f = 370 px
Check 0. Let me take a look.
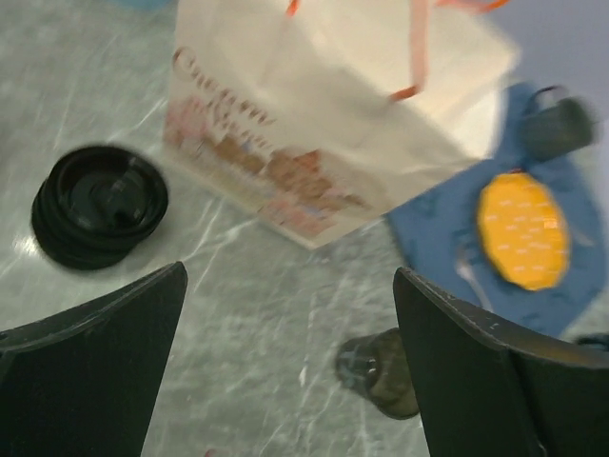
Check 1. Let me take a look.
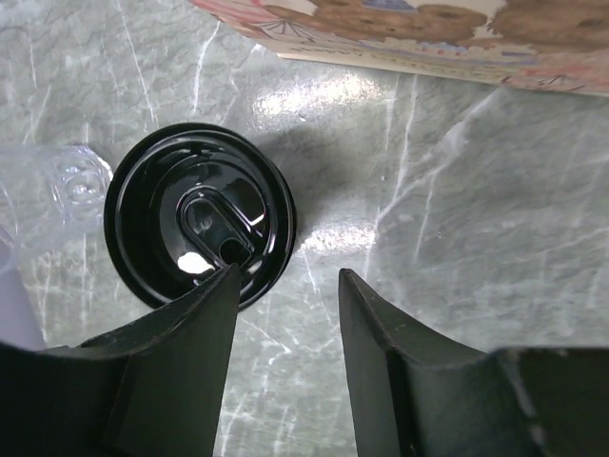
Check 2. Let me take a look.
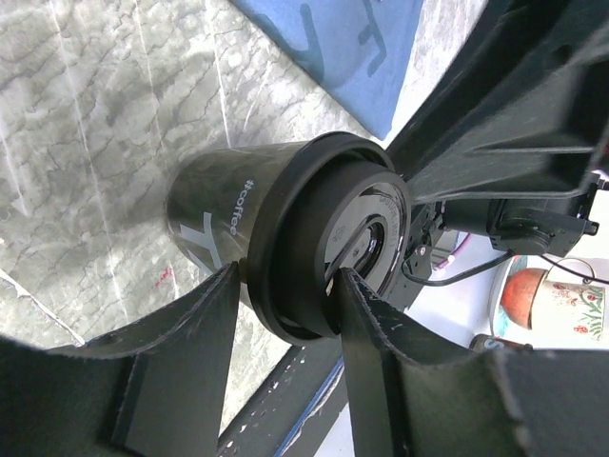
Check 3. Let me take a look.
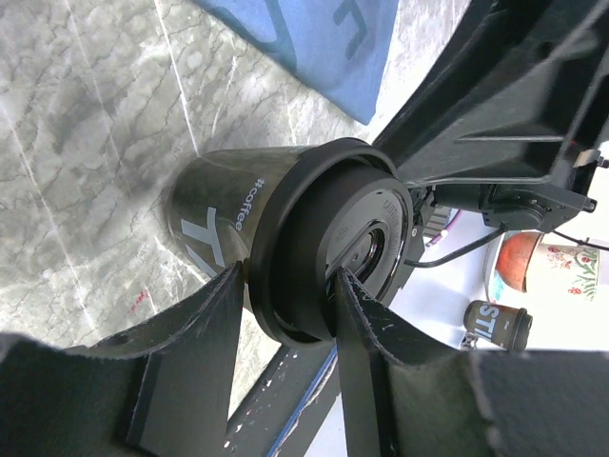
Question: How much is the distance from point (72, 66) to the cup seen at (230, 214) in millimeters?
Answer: approximately 90 mm

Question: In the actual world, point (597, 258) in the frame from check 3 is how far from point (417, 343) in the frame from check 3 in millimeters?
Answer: approximately 777 mm

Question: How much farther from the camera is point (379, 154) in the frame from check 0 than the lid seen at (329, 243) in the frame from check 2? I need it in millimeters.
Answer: 125 mm

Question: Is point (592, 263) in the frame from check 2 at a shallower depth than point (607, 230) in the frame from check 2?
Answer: nope

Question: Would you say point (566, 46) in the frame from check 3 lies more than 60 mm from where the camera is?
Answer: yep

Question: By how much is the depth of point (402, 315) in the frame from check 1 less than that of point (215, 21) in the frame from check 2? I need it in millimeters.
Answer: 102 mm

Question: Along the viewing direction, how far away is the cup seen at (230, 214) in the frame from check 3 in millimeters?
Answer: approximately 147 mm

